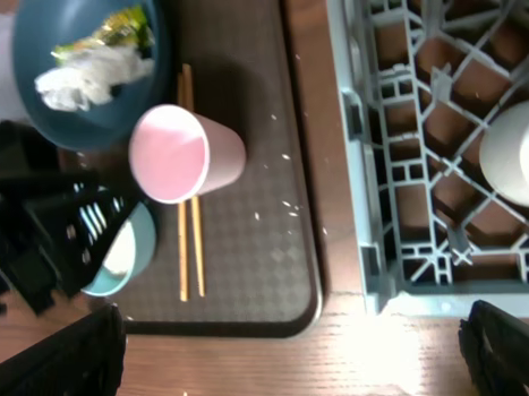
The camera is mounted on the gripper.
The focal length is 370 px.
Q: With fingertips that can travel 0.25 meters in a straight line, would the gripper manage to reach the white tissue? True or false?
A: False
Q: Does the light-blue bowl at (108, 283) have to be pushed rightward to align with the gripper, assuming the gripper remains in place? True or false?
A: True
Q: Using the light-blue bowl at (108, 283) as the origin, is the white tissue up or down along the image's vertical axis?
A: up
